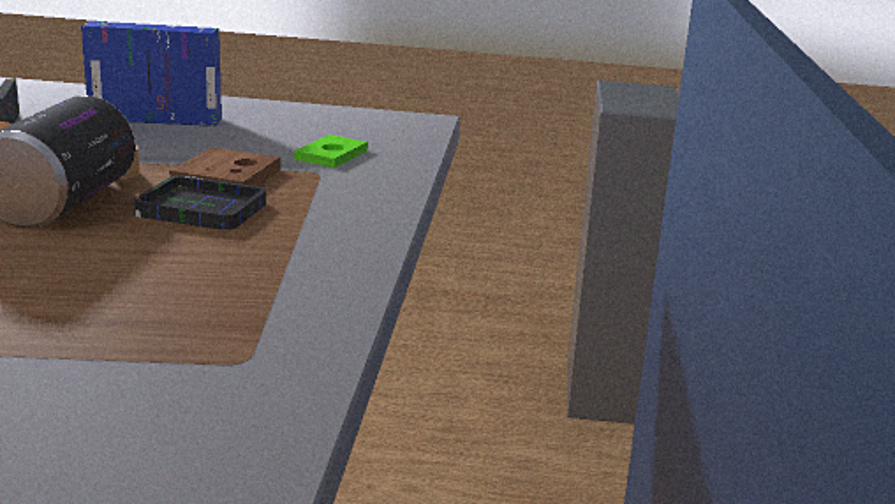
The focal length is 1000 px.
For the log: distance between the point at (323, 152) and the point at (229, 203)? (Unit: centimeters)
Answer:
14
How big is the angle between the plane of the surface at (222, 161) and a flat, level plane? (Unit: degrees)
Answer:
1
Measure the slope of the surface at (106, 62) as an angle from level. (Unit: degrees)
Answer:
90
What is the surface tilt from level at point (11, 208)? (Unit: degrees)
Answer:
90
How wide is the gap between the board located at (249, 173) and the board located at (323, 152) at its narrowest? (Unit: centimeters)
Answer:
3
